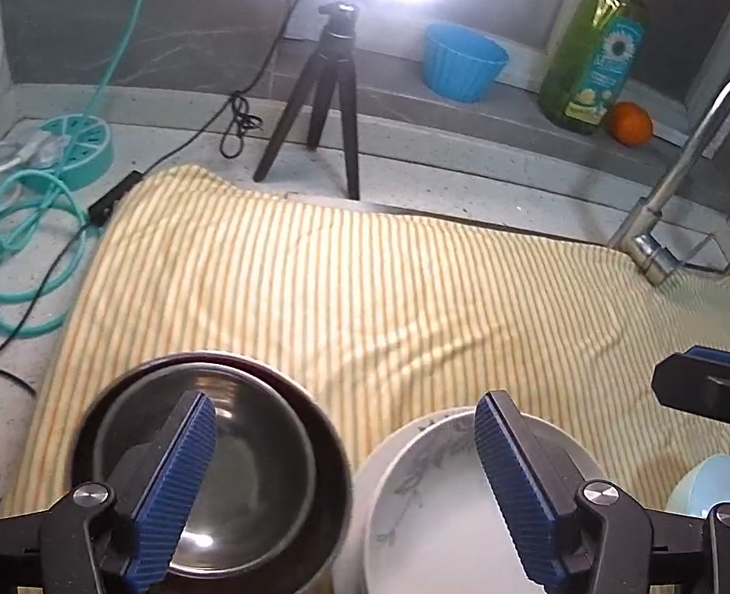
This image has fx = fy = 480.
The distance separating the shiny steel bowl located at (230, 481) and the surface at (115, 126) is roughly 46.9 centimetres.
The z-distance from the camera to the dark red bowl located at (316, 505) is 21.9 centimetres.
Measured from the camera, the surface at (619, 42) is 46.6 centimetres away.
From the viewpoint of this photo, the yellow striped cloth located at (395, 293) is 39.7 centimetres away.
